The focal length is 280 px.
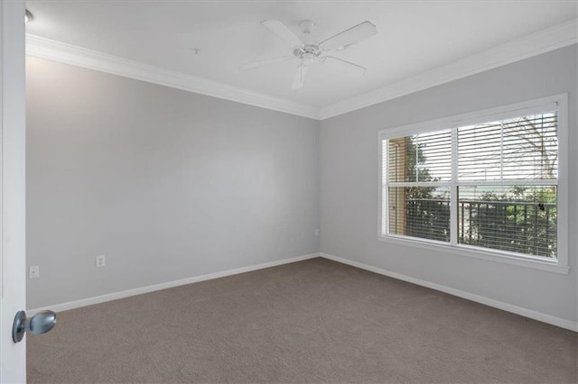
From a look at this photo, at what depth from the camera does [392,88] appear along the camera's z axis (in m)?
3.90

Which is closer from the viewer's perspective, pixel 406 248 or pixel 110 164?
pixel 110 164

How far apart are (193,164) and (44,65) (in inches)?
68.6

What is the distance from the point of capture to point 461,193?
336 centimetres

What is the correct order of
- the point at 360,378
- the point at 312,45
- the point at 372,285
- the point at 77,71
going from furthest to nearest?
the point at 372,285 → the point at 77,71 → the point at 312,45 → the point at 360,378

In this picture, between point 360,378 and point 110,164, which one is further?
point 110,164

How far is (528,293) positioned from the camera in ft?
9.04

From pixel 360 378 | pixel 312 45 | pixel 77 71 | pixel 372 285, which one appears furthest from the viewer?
pixel 372 285

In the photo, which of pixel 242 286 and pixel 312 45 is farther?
pixel 242 286

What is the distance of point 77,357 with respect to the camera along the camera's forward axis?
210 cm

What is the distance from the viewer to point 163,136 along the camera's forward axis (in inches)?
137

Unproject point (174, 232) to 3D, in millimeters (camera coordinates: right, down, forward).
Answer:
(-1456, 512, 3596)

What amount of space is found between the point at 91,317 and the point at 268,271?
221 cm

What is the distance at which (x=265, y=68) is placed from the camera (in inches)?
134

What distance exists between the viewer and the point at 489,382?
1.84 m

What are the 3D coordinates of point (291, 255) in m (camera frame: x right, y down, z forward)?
(0.04, 1.08, 4.79)

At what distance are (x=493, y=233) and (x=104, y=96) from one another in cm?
454

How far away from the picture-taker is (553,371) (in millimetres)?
1947

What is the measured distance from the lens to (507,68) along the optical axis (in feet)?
9.51

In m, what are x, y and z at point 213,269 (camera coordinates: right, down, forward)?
(-1.05, 1.09, 3.93)

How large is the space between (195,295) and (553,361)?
3.26m

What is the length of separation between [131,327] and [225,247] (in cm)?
164

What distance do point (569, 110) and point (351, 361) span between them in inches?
114
